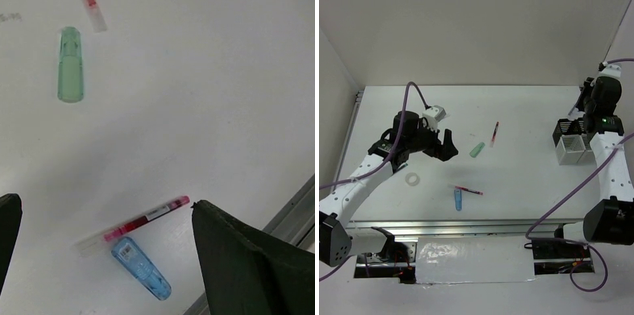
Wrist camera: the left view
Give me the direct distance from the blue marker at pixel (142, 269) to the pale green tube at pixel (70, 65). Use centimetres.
23.5
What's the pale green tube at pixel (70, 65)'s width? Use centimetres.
2.5
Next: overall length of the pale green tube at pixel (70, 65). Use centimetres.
8.7
